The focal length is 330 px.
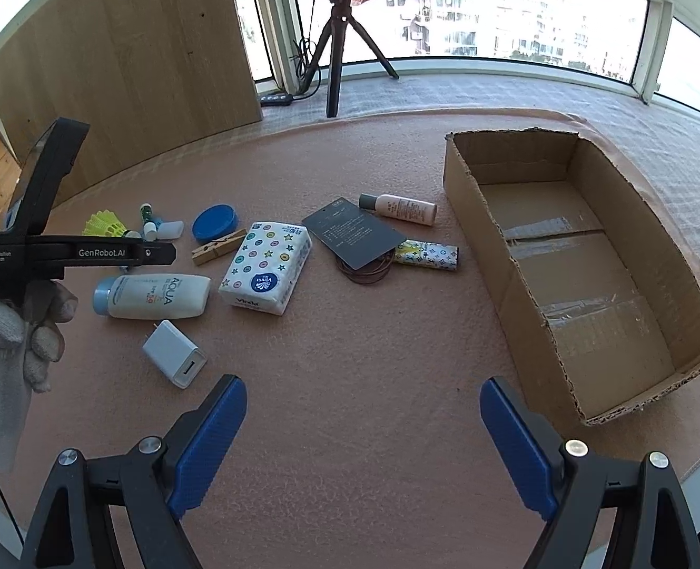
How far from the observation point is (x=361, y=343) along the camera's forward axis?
23.2 cm

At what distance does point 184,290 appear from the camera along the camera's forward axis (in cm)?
25.2

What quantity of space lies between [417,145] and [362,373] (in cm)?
28.1

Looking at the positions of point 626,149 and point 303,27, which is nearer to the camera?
point 626,149

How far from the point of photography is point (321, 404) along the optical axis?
8.27 inches

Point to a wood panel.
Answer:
[139, 50]

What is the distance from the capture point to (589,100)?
0.461 metres

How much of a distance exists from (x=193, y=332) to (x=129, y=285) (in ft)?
0.273

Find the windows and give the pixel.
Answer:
(518, 9)

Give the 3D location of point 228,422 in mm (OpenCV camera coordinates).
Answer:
(-39, 44, 93)

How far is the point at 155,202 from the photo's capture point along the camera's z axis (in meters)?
0.380

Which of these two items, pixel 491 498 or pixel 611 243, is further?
pixel 611 243

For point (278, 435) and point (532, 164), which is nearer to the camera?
point (278, 435)

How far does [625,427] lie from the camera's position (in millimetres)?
159

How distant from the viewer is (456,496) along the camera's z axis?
0.535 ft

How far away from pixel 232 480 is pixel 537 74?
82.9cm

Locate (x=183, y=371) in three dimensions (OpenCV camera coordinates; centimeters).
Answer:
(-12.7, 6.5, 21.7)

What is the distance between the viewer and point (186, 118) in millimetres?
433

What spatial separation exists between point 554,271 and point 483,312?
0.263 feet

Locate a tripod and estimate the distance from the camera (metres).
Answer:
(334, 56), 0.388 metres
